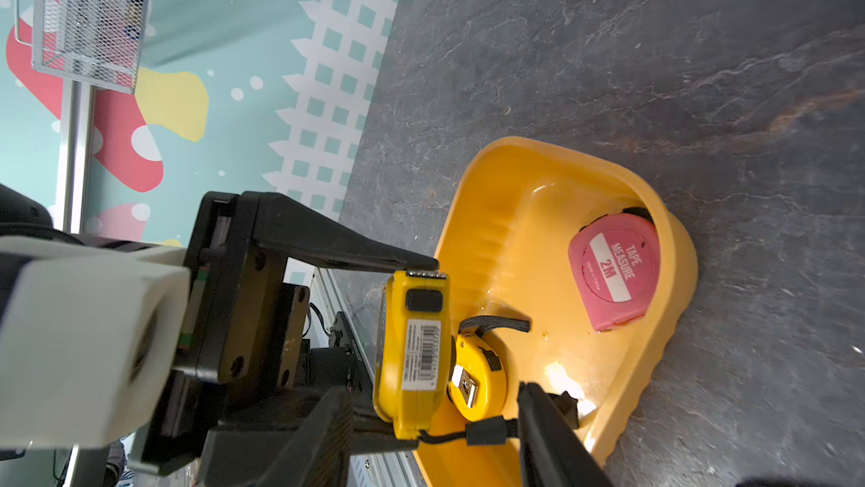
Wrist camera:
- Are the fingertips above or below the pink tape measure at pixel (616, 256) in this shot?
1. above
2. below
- 2. below
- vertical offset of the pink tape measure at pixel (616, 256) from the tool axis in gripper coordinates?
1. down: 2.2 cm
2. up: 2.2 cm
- 1. down: 2.2 cm
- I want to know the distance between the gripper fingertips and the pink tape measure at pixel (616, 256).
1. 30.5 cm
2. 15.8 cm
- 2. 15.8 cm
